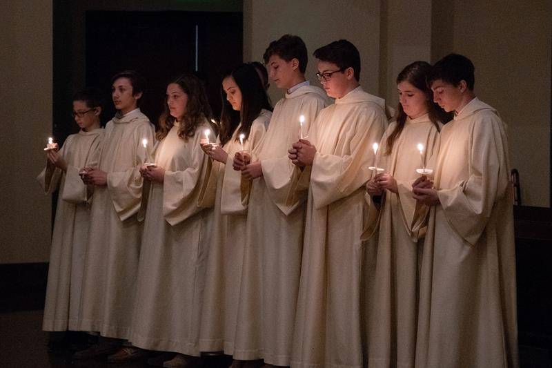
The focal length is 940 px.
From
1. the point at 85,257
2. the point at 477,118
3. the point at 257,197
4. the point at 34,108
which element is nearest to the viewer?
the point at 477,118

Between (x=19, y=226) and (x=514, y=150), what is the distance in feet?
16.0

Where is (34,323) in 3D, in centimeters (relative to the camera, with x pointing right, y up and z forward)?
(-211, -121, 816)

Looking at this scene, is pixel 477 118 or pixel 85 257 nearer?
pixel 477 118

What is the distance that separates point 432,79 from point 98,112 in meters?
3.40

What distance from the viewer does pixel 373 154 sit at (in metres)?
5.64

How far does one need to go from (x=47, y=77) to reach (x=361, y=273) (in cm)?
501

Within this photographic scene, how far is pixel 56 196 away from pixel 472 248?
595 cm

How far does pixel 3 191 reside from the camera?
30.7ft

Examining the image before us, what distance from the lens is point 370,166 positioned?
18.4 feet

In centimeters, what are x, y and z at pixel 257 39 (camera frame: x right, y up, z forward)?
(-17, 129, 838)

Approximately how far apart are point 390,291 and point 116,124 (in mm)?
2862

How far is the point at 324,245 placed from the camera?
222 inches

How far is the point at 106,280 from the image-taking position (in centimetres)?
696

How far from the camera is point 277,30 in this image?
27.5 ft

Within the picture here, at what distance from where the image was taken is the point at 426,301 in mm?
5062

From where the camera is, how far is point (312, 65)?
8234 mm

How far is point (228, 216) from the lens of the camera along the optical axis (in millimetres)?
6348

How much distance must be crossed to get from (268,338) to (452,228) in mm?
1503

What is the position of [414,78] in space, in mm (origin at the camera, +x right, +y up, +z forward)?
(791, 604, 5359)

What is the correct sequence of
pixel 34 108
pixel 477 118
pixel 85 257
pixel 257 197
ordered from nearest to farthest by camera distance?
1. pixel 477 118
2. pixel 257 197
3. pixel 85 257
4. pixel 34 108

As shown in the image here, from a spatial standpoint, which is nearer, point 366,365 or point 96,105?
point 366,365

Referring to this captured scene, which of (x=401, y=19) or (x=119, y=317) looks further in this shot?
(x=401, y=19)
